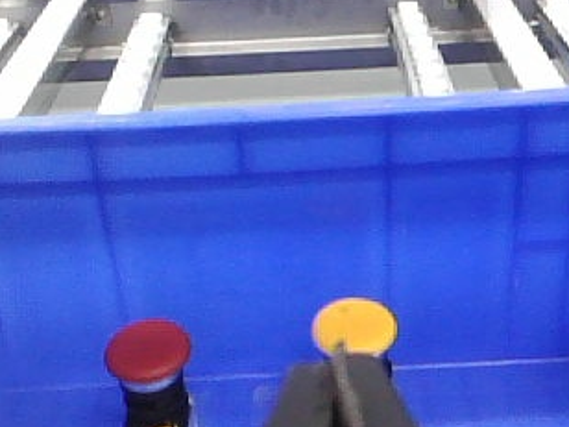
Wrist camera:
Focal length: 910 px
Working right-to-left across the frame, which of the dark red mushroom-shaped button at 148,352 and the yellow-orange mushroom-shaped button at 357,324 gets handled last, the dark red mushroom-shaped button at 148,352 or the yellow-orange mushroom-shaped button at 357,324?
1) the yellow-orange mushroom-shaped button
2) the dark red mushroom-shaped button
2) the dark red mushroom-shaped button
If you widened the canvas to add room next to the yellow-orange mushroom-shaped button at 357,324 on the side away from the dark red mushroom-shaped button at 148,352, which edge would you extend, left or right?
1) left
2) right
2) right
